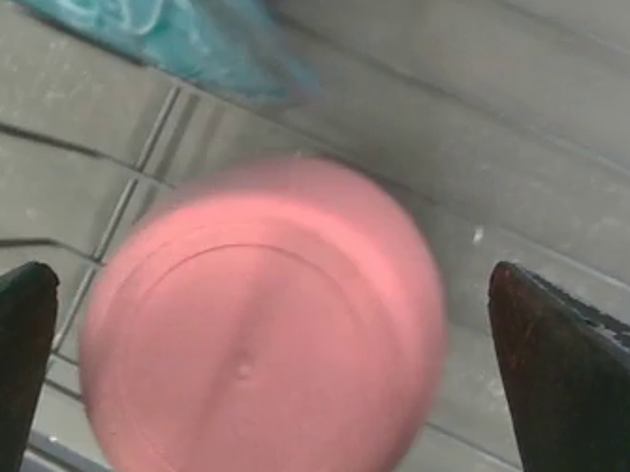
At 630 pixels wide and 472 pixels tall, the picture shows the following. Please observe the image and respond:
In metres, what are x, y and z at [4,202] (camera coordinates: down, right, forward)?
(-0.011, -0.105, 0.245)

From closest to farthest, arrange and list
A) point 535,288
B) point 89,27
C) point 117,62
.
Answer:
point 535,288, point 89,27, point 117,62

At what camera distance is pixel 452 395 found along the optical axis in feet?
0.787

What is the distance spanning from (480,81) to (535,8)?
2.9cm

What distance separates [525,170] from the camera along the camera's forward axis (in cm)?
23.3

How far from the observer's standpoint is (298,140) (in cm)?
23.7

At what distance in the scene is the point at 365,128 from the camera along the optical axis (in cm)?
23.5

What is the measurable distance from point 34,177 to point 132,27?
0.076 metres

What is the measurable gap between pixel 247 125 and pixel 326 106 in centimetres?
2.6

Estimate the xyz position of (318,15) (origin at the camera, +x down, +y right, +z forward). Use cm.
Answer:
(-7.1, 0.1, 23.4)

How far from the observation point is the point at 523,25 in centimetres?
23.0

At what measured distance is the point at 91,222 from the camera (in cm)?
24.3

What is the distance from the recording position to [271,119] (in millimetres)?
237

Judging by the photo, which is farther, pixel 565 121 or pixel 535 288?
pixel 565 121

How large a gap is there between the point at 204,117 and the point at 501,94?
0.313 ft

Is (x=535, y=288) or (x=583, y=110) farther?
(x=583, y=110)

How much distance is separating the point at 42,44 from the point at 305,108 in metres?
0.091

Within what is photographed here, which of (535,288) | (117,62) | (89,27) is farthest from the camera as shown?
(117,62)

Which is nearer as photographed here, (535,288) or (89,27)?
(535,288)

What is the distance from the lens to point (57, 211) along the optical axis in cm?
24.4

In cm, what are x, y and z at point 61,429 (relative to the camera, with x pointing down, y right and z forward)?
(6.5, -8.6, 25.0)

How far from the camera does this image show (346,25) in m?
0.233

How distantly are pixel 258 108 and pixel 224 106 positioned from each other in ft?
0.036
